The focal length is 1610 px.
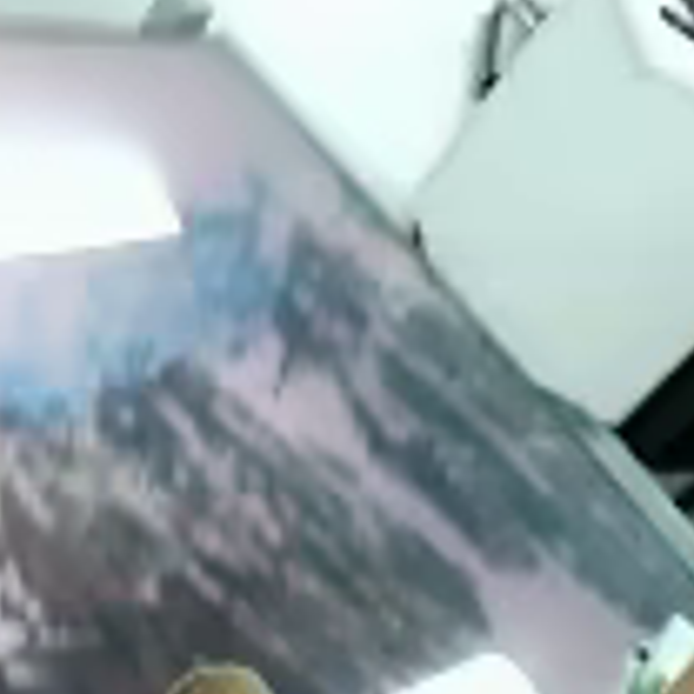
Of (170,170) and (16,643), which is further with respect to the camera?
(170,170)

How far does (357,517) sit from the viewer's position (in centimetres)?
107.5

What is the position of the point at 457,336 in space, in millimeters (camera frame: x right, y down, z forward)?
(90, -8, 1331)

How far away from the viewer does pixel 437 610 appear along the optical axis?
105.1 centimetres

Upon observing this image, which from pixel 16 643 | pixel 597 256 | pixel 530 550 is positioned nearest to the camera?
pixel 16 643

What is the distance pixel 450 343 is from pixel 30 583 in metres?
0.54

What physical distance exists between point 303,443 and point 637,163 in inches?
79.48

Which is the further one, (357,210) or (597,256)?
(597,256)

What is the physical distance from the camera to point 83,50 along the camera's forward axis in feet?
4.37

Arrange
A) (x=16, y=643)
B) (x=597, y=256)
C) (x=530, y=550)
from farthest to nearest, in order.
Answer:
(x=597, y=256) → (x=530, y=550) → (x=16, y=643)

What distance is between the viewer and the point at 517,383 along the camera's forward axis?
133.2 cm

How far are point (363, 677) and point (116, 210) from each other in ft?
1.36

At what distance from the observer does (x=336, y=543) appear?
1.04m

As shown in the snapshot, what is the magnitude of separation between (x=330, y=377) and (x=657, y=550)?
1.004 ft

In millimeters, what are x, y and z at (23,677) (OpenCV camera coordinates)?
(-167, 170, 809)

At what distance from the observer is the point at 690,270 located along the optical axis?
3049 millimetres

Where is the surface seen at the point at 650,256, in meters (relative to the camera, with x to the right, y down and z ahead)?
(0.565, -0.165, 3.065)

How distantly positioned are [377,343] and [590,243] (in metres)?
1.91

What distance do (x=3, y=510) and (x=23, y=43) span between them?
522 millimetres

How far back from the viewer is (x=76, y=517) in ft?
3.01

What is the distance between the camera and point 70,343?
103.6 centimetres

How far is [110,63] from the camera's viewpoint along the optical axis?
1342mm
